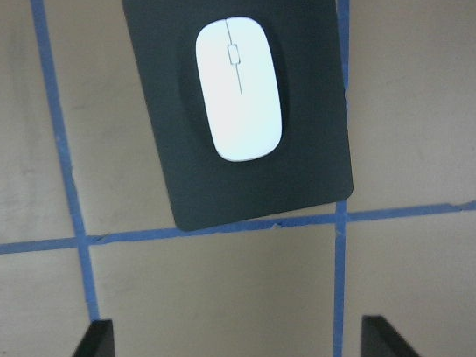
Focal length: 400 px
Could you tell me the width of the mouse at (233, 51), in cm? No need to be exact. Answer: I'd say 7 cm.
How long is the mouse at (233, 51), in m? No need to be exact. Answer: Looks like 0.12 m.
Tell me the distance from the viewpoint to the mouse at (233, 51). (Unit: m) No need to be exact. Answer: Somewhere near 0.34 m.
